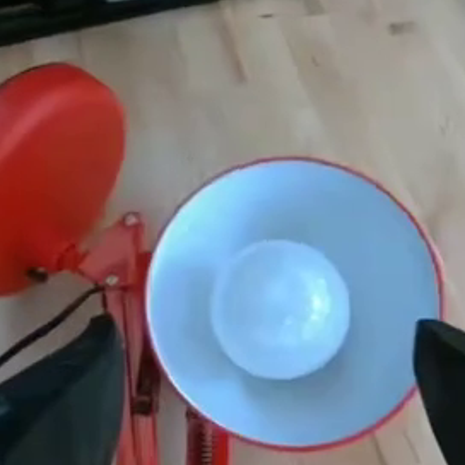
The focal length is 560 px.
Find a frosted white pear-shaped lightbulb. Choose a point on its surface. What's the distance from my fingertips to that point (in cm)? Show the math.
Where the fingertips would meet: pixel (271, 342), depth ~ 10.9 cm
Frosted white pear-shaped lightbulb: pixel (277, 291), depth ~ 21.9 cm
Forward = object depth - fingertip depth = 21.9 - 10.9 = 11.0 cm
Right of the fingertips ~ 1.3 cm
Down from the fingertips ~ -0.1 cm
Distance = sqrt(forward**2 + right**2 + down**2) = sqrt(11.0**2 + 1.3**2 + (-0.1)**2) = 11.1 cm
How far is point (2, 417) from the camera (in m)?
0.07
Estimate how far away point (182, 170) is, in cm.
42.1
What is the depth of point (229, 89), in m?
0.46
